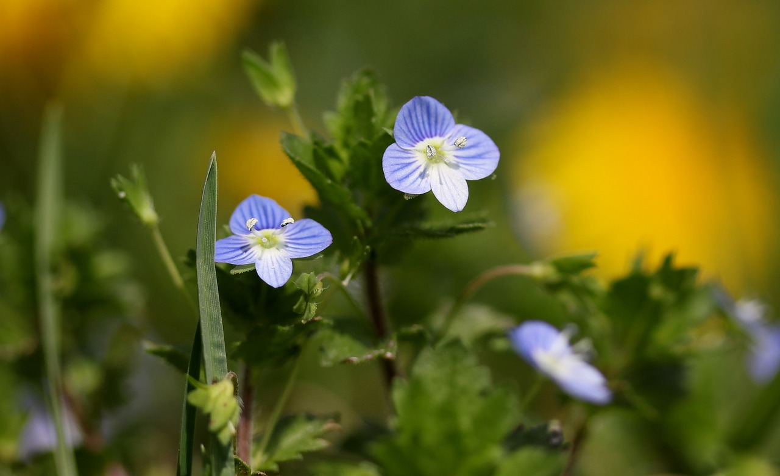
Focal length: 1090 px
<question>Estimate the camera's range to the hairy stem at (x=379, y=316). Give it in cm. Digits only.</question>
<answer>10.8</answer>
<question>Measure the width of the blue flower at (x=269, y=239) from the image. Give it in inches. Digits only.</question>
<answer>0.4</answer>
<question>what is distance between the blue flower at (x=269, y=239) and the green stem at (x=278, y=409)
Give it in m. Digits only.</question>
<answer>0.016</answer>
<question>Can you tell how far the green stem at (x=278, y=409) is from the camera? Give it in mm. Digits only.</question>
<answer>101</answer>
